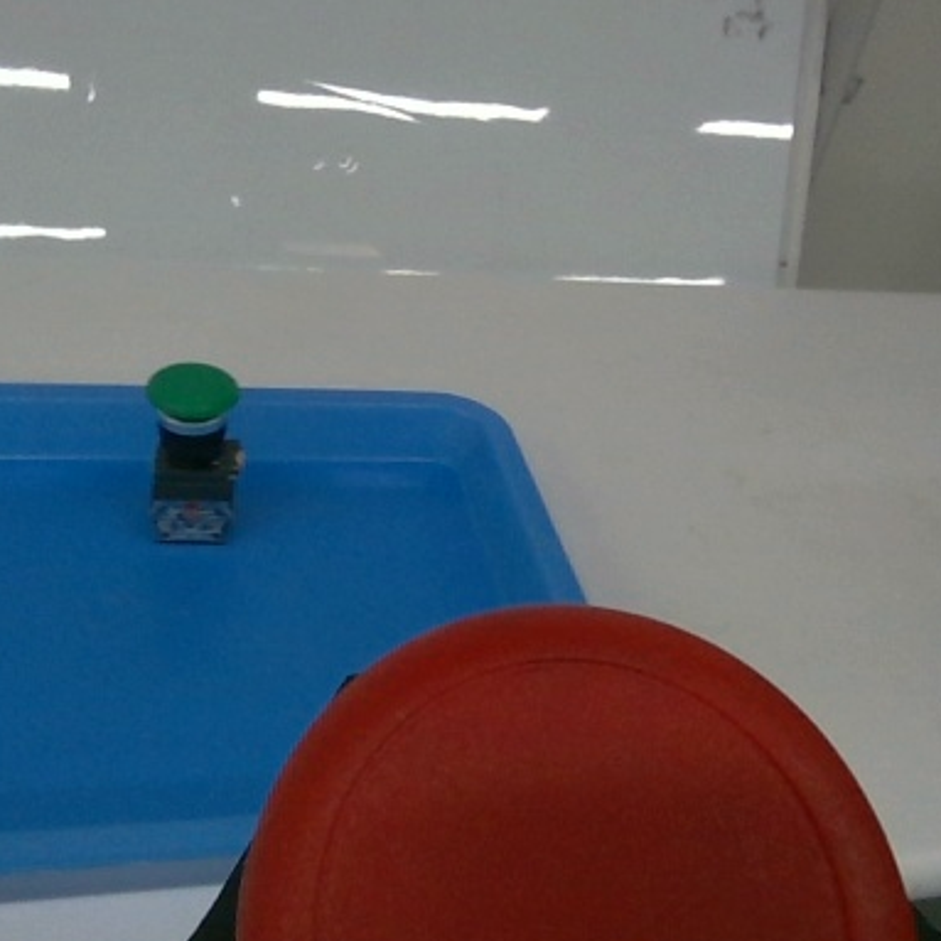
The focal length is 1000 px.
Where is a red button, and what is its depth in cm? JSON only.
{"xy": [581, 861], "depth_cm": 6.9}
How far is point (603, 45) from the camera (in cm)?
72.3
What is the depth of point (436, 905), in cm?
6.5
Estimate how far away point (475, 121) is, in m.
0.713
